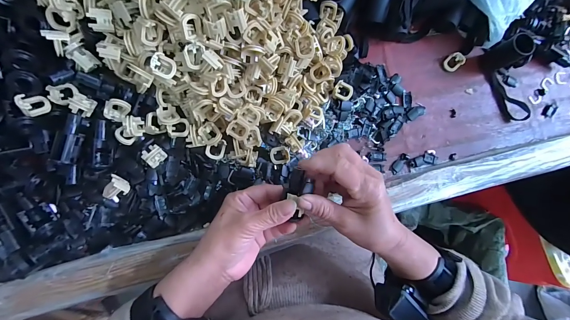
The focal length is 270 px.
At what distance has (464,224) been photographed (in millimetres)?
674

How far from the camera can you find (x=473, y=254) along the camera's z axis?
2.245 feet

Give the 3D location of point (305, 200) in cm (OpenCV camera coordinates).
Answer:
(1.8, 3.8, 25.3)

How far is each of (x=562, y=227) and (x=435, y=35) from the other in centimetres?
50.9

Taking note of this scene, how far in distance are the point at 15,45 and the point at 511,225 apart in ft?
3.304

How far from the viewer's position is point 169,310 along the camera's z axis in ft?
0.795

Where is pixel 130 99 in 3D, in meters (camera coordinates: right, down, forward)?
(-0.169, -0.066, 0.293)

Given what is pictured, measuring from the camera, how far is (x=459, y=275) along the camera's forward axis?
275mm

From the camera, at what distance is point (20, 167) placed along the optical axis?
0.292 m

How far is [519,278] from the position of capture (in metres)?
0.750

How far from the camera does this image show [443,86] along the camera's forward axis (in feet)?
1.346

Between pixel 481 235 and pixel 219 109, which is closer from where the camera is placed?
pixel 219 109

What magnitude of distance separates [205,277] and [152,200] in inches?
4.77

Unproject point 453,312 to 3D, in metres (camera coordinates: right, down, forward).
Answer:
(0.170, 0.153, 0.275)

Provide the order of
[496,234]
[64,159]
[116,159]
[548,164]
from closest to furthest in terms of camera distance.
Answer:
[64,159]
[116,159]
[548,164]
[496,234]

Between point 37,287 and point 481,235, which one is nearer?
point 37,287

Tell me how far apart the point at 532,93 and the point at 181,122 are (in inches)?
20.85

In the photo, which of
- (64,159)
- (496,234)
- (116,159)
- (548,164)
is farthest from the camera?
(496,234)

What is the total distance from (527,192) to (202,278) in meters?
0.756

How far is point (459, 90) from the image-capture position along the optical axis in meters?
0.412

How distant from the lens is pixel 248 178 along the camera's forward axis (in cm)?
34.0

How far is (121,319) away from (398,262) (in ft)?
0.851

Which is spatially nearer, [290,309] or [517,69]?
[290,309]
